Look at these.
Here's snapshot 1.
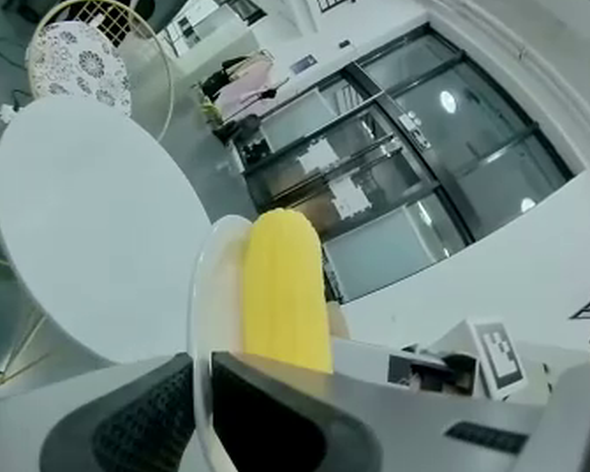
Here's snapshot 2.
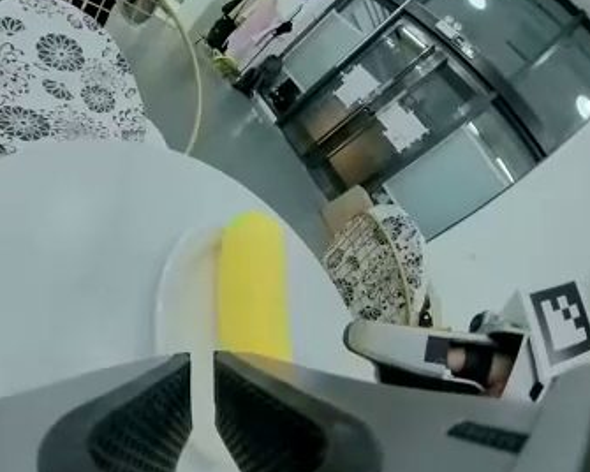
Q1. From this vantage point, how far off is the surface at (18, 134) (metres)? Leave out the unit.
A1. 0.23

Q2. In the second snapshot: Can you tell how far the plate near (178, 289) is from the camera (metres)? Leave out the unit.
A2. 0.18

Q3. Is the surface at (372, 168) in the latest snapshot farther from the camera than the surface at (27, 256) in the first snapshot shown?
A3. yes

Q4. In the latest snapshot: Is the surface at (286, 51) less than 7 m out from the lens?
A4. yes

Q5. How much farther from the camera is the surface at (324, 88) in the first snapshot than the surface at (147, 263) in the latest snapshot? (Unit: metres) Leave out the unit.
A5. 4.69

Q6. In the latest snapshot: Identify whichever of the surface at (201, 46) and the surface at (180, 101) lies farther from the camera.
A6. surface at (201, 46)

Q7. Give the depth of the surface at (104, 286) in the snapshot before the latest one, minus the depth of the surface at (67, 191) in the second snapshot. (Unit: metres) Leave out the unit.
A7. 0.13

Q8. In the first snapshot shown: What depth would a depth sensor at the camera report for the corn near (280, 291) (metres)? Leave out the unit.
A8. 0.15

